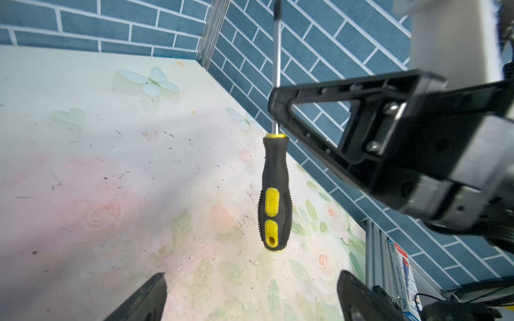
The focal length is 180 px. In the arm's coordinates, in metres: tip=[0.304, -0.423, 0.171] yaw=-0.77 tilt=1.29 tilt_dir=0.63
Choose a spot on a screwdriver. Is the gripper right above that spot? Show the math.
Screwdriver: pixel (275, 205)
Where the gripper would land: (176, 319)
Gap right in the image ≈ 0.015 m
Gap up in the image ≈ 0.040 m
Image right, in the arm's axes = (cos(yaw), sin(yaw)) = (cos(-0.77), sin(-0.77)) = (0.718, -0.696)
Image up, in the arm's axes = (-sin(yaw), cos(yaw)) = (0.696, 0.718)
Move = gap right × image right + gap up × image up = 0.015 × (0.718, -0.696) + 0.040 × (0.696, 0.718) = (0.039, 0.018) m
Target = tip + move = (0.304, -0.423) + (0.039, 0.018) = (0.343, -0.405) m
Length of the move = √(0.039² + 0.018²) = 0.043 m
Lined up (within 0.02 m)? 0.043 ≥ 0.02, so no
